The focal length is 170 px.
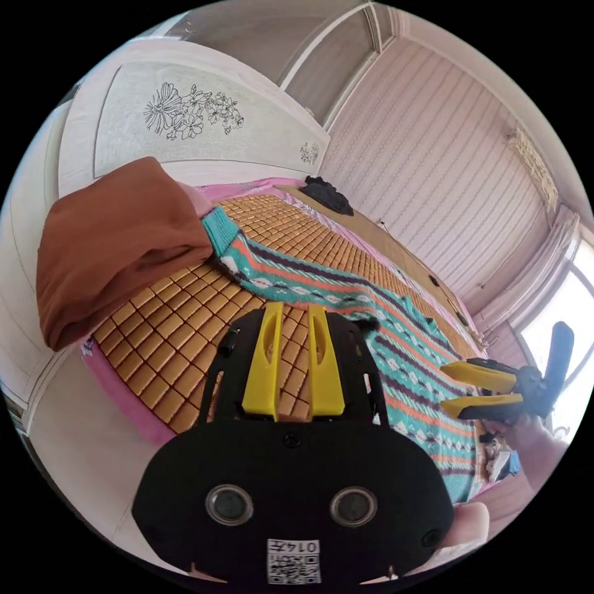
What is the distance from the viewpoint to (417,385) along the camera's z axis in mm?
347

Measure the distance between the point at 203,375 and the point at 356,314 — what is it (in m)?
0.307

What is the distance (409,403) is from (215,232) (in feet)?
1.736

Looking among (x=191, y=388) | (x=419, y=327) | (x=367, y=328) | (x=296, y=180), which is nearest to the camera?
(x=191, y=388)

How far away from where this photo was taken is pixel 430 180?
1.144m

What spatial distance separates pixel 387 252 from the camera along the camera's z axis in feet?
3.421

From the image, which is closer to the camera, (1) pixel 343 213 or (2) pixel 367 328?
(2) pixel 367 328

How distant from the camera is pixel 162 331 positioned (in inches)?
8.13

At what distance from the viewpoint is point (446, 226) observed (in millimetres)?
1332

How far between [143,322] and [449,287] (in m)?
2.571

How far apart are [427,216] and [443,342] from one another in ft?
4.927

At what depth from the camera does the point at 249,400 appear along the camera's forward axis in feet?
0.207

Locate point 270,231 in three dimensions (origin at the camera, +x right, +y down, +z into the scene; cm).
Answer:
(-8.8, -22.7, 51.4)

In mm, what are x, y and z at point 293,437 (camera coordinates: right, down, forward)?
(-2, 44, 48)

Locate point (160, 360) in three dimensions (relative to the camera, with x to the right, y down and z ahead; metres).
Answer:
(-0.184, 0.075, 0.184)

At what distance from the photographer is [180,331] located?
22.1 cm

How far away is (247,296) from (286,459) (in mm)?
298

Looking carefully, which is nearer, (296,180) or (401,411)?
(401,411)

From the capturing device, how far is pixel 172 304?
23.8cm

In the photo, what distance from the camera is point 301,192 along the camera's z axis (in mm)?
1067

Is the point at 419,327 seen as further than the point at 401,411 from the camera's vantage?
Yes

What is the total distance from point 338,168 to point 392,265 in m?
1.152

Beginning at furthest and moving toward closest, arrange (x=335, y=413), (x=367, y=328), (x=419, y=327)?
(x=419, y=327) > (x=367, y=328) > (x=335, y=413)
